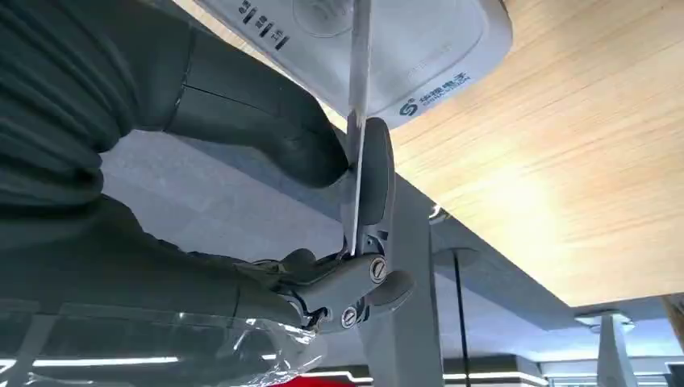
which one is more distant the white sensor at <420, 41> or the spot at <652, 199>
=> the spot at <652, 199>
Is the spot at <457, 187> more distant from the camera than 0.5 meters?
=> no
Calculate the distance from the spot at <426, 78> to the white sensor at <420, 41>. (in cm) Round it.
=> approx. 2 centimeters
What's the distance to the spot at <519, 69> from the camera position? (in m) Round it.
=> approx. 0.18 meters
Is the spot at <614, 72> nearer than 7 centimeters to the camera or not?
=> no
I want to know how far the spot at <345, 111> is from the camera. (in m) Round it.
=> approx. 0.17 meters
